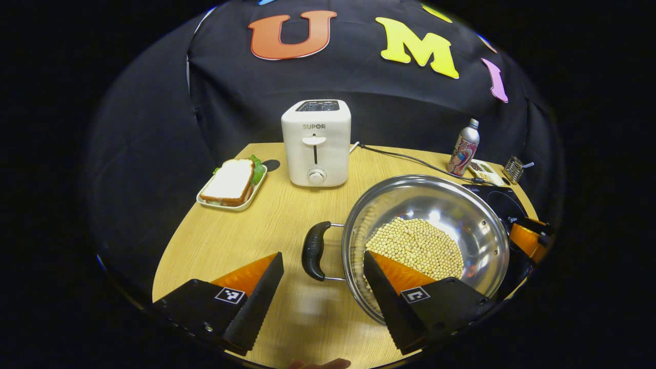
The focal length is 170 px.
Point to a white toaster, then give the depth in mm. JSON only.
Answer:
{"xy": [316, 141], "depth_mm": 239}

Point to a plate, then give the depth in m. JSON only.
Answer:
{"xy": [255, 189], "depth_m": 0.285}

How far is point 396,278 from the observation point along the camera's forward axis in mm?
97

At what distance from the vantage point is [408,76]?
1.275 feet

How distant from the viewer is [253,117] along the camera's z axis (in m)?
0.479

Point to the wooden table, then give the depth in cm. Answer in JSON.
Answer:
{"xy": [241, 241], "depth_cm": 22.1}

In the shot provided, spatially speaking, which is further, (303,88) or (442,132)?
(442,132)

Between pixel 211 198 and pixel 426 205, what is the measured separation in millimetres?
380

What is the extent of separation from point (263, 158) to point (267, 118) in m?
0.202

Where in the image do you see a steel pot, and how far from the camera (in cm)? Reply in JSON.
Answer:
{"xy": [425, 230], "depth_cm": 22.7}

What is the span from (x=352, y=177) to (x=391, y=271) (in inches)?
10.27

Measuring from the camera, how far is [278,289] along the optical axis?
0.167 metres

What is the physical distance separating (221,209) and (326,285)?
241 millimetres

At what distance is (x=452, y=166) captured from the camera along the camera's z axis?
13.72 inches

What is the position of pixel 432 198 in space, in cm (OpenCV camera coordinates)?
(17.5, 2.0, 23.2)

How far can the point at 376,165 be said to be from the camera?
387 mm

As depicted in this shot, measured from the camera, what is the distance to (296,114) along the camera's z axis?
23.6 cm

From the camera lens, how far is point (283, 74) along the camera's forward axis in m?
0.392

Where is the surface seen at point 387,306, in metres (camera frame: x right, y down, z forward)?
(0.041, 0.092, 0.077)

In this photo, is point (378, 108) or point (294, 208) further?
point (378, 108)
